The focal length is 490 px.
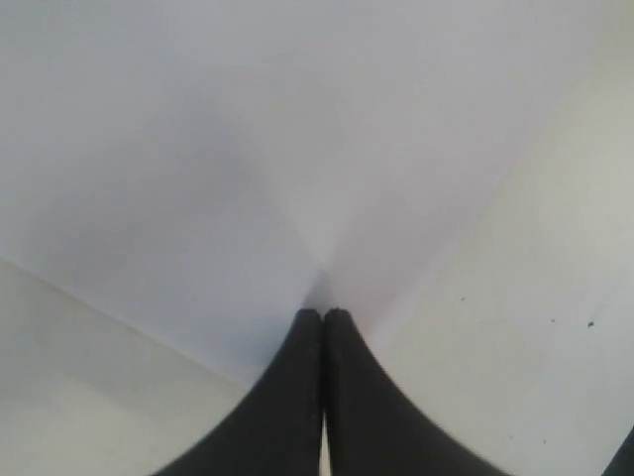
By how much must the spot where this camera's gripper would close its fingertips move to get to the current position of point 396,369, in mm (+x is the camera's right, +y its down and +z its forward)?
(22, 12, 21)

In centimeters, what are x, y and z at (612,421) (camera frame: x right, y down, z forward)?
(12.6, 8.7, 20.9)

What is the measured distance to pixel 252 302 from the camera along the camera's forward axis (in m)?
0.113

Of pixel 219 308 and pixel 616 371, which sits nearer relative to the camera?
pixel 219 308

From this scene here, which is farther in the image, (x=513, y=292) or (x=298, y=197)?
(x=513, y=292)

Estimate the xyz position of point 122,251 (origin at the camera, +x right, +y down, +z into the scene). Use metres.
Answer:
(-0.039, 0.007, 0.098)

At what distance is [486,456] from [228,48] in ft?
0.514

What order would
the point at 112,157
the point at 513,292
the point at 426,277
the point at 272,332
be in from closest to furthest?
the point at 112,157 < the point at 272,332 < the point at 426,277 < the point at 513,292

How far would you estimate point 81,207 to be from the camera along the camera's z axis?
93 mm

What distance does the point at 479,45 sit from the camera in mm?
130

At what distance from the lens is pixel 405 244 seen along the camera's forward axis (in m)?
0.131

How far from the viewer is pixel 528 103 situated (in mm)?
143

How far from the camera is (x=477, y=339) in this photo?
15.4 centimetres

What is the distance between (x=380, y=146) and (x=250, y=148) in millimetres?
34

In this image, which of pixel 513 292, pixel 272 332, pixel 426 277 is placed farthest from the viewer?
pixel 513 292

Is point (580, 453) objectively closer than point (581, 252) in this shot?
No

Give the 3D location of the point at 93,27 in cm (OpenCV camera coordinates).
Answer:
(-4.0, -3.4, 8.9)

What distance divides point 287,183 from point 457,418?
0.100 m

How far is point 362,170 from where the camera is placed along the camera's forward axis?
0.394 feet

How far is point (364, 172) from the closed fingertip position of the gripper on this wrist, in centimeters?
4.4

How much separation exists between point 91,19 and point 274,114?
0.127ft

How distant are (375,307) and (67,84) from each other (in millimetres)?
88

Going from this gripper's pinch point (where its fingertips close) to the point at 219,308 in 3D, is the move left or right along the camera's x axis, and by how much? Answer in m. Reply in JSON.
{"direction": "left", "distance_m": 0.023}

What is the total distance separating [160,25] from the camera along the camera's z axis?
94 millimetres

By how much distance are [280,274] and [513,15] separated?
0.094m

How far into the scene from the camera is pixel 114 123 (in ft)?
0.306

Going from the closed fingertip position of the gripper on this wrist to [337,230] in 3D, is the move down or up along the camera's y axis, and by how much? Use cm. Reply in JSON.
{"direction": "up", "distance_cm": 2.8}
